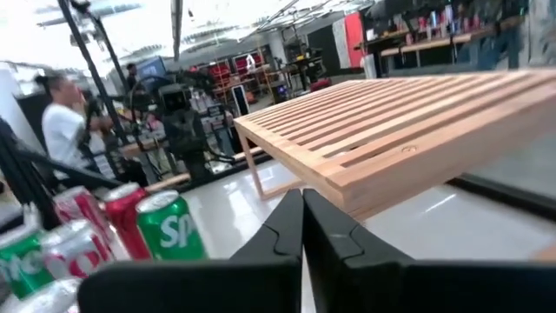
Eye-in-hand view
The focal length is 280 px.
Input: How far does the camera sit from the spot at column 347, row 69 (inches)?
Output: 163.1 in
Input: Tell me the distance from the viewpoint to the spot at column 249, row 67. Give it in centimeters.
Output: 453.7 cm
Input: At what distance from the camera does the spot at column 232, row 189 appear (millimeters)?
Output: 675 mm
